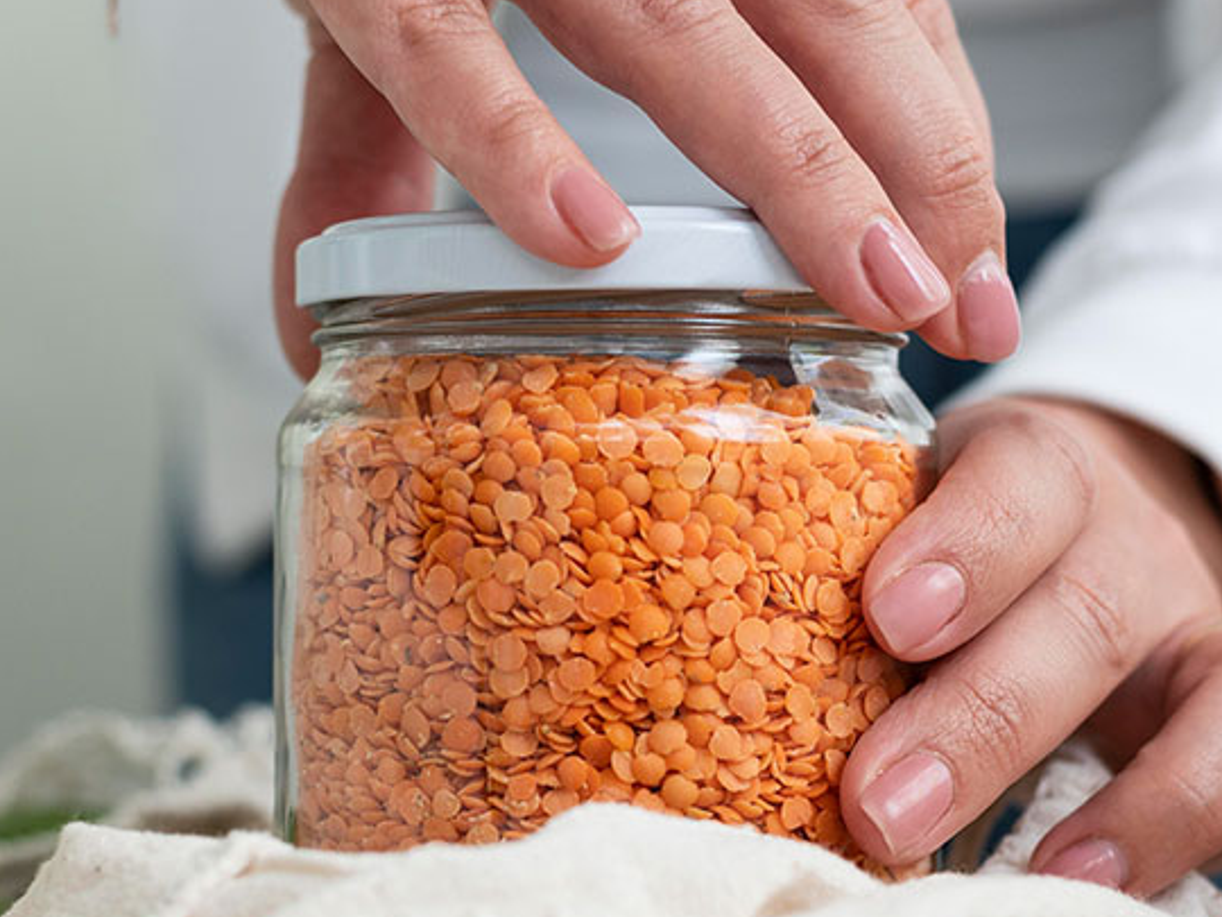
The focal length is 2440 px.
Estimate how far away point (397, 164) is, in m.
0.403
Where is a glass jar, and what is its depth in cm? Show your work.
Position in the image: (580, 535)
Edge pixels: (281, 707), (897, 349)
Apparent span = sqrt((897 - 281)**2 + (707 - 349)**2) = 712 px
Real span ~ 8.8 cm
Distance from the camera = focal length * real span / apparent span = 2440 * 8.8 / 712 = 30.2 cm
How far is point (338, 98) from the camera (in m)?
0.399
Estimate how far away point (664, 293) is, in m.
0.305
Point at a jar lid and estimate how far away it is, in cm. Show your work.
Position in the image: (519, 270)
Edge pixels: (297, 261), (781, 256)
Apparent span = sqrt((781 - 297)**2 + (261 - 256)**2) = 484 px
Real span ~ 6.0 cm
Distance from the camera = focal length * real span / apparent span = 2440 * 6.0 / 484 = 30.2 cm
